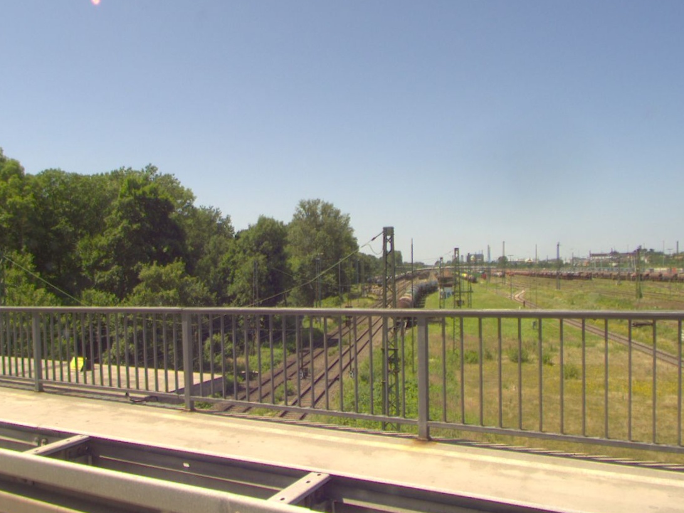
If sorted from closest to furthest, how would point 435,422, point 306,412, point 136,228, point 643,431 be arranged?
point 435,422
point 643,431
point 306,412
point 136,228

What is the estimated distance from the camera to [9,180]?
2479 inches

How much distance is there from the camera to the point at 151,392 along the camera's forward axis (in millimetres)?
6024

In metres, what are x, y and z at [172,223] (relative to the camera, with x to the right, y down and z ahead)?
(-21.09, -3.96, 74.51)

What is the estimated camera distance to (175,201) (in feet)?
243

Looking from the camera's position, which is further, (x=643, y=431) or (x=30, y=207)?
(x=30, y=207)

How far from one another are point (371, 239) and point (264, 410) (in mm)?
23228

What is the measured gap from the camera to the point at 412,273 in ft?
178

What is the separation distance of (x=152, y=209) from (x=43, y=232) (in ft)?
40.0

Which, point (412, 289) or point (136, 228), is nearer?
point (412, 289)

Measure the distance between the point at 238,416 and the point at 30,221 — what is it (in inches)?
1453

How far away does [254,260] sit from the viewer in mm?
68017

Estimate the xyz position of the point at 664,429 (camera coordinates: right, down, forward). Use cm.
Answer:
(1830, 962, 3779)

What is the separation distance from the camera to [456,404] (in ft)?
130

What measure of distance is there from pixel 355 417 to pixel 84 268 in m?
40.0

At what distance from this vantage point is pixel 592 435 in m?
36.6

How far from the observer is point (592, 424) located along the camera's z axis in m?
38.8

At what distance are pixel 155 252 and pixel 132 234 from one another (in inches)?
123

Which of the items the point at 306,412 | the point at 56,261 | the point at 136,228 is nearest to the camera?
the point at 306,412

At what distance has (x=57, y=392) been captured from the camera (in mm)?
6853

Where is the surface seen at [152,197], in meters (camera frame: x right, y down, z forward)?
(-21.54, -6.52, 68.11)

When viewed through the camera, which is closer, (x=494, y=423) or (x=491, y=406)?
(x=494, y=423)

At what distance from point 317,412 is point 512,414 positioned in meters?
12.8
